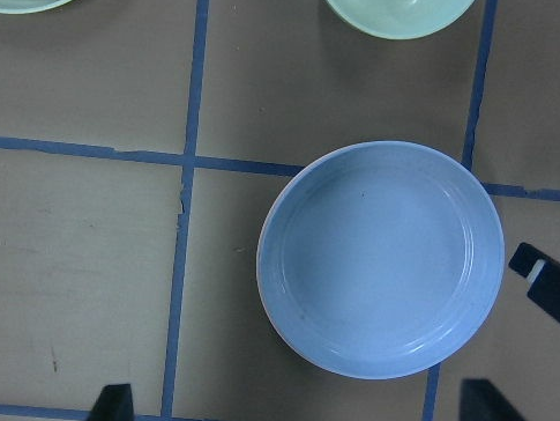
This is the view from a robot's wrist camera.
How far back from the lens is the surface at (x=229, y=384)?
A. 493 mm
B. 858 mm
A

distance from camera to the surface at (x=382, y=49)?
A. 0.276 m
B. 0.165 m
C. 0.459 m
C

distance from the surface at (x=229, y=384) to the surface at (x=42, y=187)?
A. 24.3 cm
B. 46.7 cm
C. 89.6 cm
A

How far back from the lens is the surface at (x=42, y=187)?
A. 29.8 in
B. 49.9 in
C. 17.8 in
C

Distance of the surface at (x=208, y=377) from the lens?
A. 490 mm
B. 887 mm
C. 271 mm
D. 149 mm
A

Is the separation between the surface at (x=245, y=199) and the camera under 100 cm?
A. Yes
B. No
A

